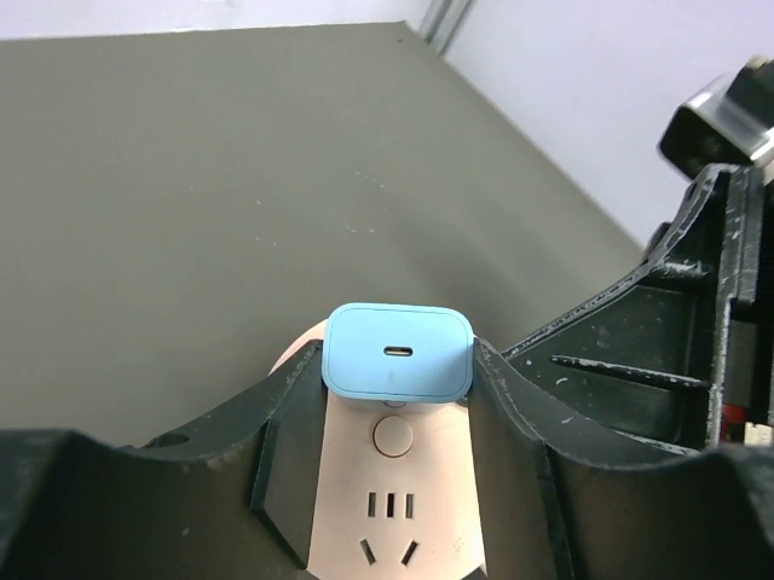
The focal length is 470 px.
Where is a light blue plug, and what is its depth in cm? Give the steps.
Position in the image: (385, 351)
Endpoints: (323, 348), (471, 357)
Size in pixels = √((471 − 323)² + (357 − 348)²) = 148 px
True size ≈ 4.1 cm
Depth = focal length × true size ÷ size in pixels = 470 × 4.1 ÷ 148 = 13.0 cm
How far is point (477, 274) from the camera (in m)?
0.30
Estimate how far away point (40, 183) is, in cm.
20.7
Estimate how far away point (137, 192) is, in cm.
22.6
